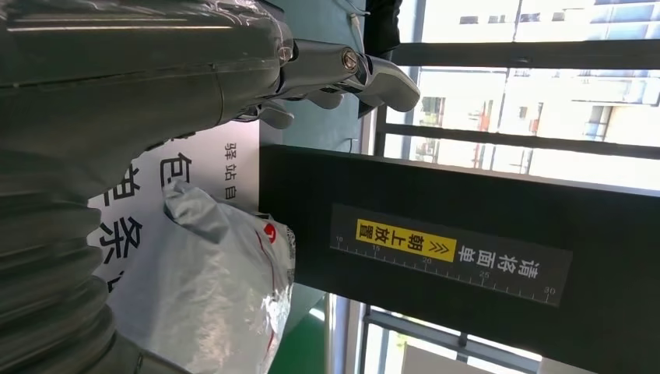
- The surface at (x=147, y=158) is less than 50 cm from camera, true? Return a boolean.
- true
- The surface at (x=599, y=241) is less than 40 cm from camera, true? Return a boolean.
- true
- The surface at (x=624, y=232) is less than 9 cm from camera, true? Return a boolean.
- false
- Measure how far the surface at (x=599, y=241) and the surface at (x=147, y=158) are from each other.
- Roughly 12.8 in.
